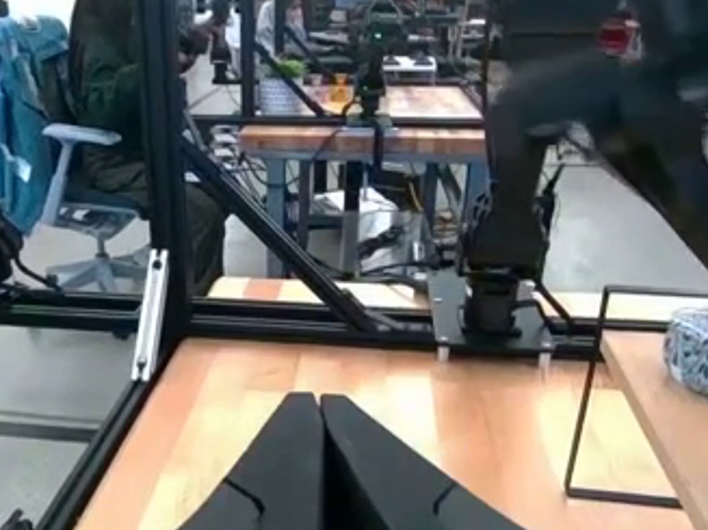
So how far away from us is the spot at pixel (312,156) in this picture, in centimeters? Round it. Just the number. 202
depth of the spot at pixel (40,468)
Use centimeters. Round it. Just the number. 179
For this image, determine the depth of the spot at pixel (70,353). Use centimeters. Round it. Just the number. 241
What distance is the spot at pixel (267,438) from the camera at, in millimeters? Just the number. 86
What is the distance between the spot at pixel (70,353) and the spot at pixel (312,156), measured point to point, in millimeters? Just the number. 1162
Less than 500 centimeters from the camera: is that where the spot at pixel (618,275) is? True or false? true
